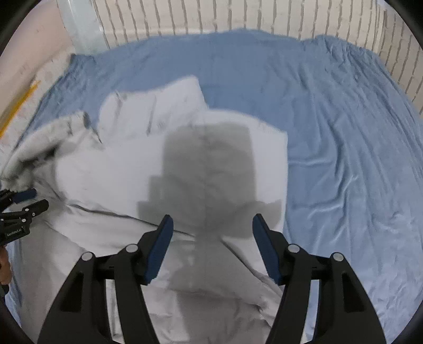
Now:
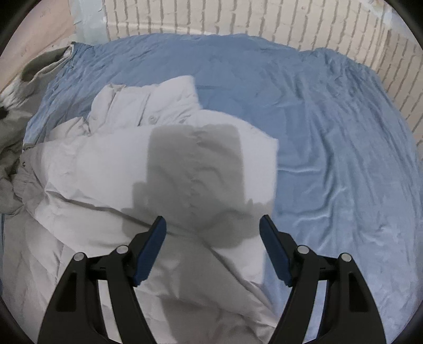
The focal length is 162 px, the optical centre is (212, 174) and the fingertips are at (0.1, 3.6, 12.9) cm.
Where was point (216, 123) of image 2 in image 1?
[224, 122]
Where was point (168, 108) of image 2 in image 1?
[175, 111]
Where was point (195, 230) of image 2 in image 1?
[210, 228]
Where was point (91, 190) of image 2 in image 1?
[108, 201]
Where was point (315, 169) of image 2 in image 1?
[326, 160]
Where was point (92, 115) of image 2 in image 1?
[101, 125]
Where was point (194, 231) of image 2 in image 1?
[209, 229]
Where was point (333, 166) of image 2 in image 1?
[344, 155]
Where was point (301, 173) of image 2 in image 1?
[312, 165]
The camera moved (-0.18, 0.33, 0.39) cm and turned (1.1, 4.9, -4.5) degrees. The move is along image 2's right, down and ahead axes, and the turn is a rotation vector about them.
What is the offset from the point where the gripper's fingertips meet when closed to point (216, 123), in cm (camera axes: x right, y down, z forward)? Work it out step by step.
Match in image 1: (224, 122)
Lens distortion: small
With the camera's turn undone = (224, 122) rotated by (-1.1, -4.9, 4.5) degrees = (214, 126)
Parallax in y = 126 − 123 = 3 px, too small to triangulate
Depth ≈ 18.1 cm
Right of the camera ≈ 0.5 cm
Down from the camera ≈ -5.9 cm
Offset = (right, down, depth) − fingertips = (0.5, -5.9, 18.1) − (0.1, 3.6, 12.9) = (0.4, -9.5, 5.2) cm
Is that point where the fingertips would close? no
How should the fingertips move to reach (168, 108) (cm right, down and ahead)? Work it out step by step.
Match in image 1: (175, 111)
Lens distortion: small
With the camera's turn undone = (175, 111) rotated by (-1.1, -4.9, 4.5) degrees = (166, 110)
Parallax in x = 166 − 168 = -2 px, too small to triangulate
Depth ≈ 22.8 cm
Right of the camera ≈ -6.8 cm
Down from the camera ≈ -10.2 cm
Offset = (right, down, depth) − fingertips = (-6.8, -10.2, 22.8) − (0.1, 3.6, 12.9) = (-6.9, -13.8, 9.9) cm
Is that point where the fingertips would close? no
